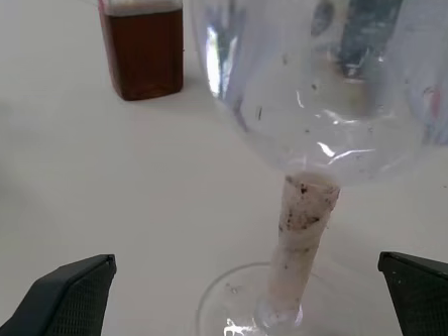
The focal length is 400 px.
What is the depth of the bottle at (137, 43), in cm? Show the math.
True span ≈ 5.8 cm
Edges: (105, 44), (183, 42)
Span in pixels = √((183 − 105)² + (44 − 42)²) = 78 px
Depth = focal length × true span ÷ span in pixels = 400 × 5.8 ÷ 78 = 29.7 cm
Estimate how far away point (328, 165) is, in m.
0.096
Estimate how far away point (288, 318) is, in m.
0.169
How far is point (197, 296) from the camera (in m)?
0.177
